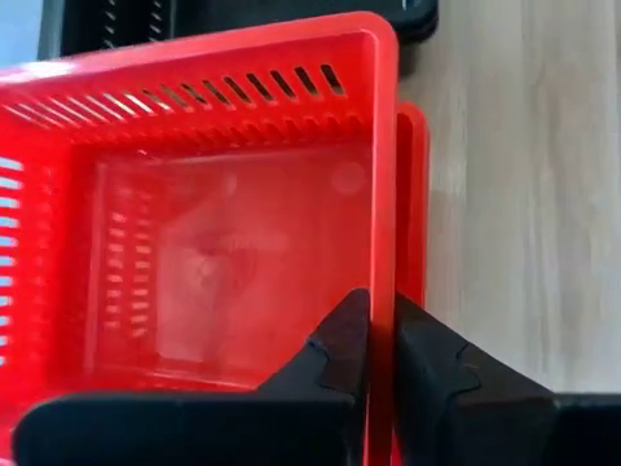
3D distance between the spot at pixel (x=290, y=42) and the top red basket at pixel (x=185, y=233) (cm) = 10.4
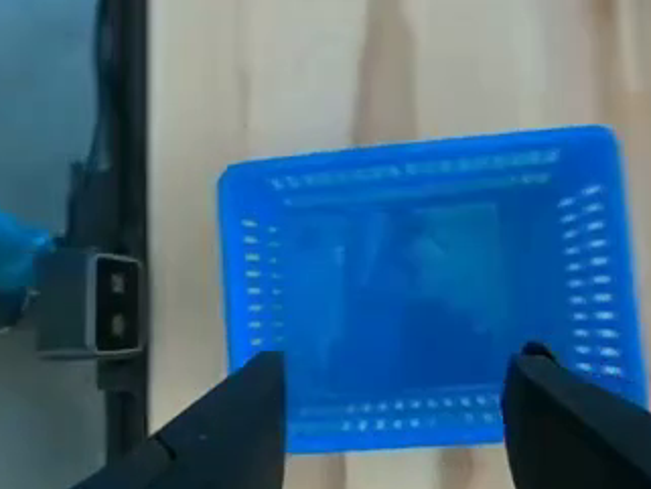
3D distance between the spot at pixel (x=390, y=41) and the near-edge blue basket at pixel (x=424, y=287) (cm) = 11.6
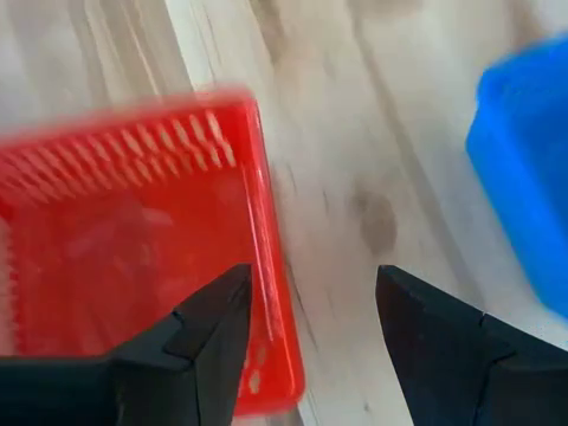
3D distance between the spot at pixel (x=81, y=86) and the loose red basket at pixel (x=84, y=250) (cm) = 9.2
